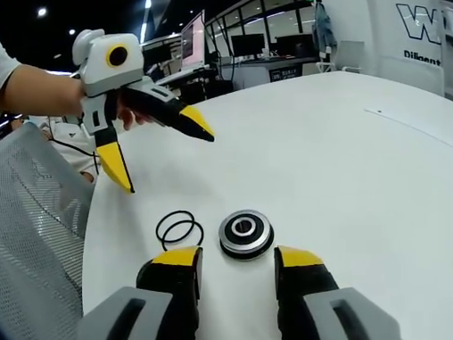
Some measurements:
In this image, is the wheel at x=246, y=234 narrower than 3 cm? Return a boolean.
False
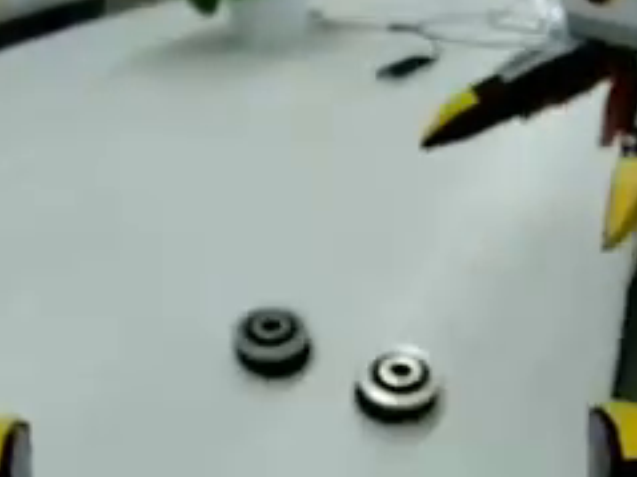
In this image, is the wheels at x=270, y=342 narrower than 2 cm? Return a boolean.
False
